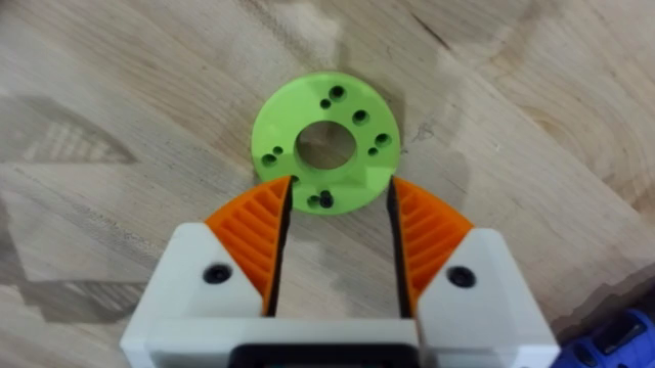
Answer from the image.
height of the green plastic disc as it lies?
Its top is 2.1 centimetres up.
